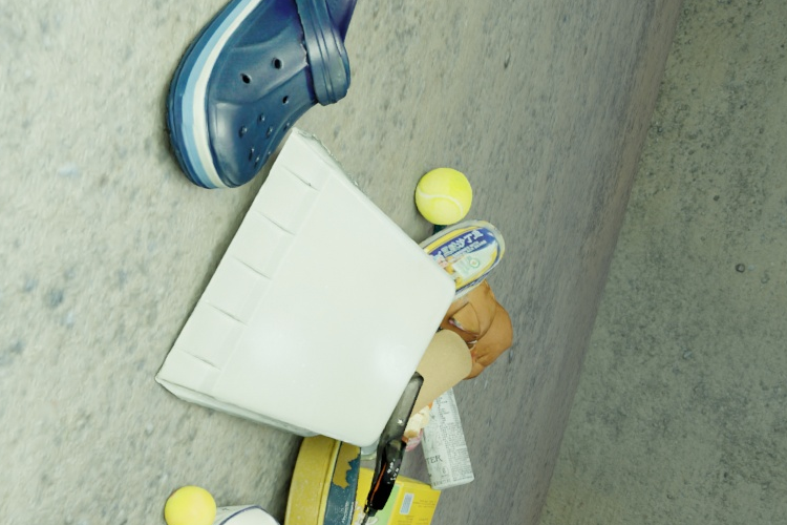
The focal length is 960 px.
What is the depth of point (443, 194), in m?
1.075
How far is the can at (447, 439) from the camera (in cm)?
127.9
